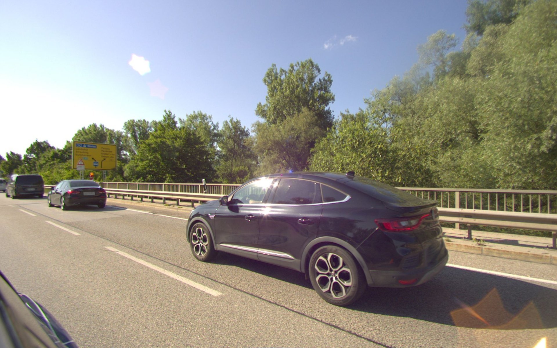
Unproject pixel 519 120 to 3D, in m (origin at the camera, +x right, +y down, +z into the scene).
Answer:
(7.45, -1.55, 8.80)

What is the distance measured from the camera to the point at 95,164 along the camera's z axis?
29198mm

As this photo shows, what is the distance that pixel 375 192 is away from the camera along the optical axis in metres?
3.20

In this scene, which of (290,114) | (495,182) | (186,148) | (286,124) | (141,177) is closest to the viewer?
(495,182)

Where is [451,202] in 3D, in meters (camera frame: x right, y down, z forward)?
(2.03, 0.33, 3.31)

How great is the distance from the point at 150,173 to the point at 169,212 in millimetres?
16889

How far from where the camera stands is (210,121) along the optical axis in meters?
79.1

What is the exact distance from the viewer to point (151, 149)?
2802 cm

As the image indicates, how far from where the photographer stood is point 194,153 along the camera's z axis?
31823mm

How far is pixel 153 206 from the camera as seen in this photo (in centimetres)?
1441

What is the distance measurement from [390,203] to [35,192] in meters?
27.6

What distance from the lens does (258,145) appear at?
3773 centimetres

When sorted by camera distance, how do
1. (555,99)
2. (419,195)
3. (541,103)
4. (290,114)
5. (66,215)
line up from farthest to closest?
(290,114) → (66,215) → (541,103) → (555,99) → (419,195)

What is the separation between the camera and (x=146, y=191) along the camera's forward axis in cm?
1553

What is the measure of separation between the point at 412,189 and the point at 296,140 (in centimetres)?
3825

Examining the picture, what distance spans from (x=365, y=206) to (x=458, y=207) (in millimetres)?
952

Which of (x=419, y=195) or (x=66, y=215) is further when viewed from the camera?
(x=66, y=215)

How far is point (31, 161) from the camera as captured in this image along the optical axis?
55.5 meters

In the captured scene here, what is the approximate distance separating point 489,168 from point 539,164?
203cm

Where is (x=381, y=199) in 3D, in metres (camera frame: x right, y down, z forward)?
(1.14, 0.27, 3.08)

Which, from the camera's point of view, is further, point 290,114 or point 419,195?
point 290,114

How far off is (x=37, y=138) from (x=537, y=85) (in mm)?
73586

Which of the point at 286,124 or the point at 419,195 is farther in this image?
the point at 286,124
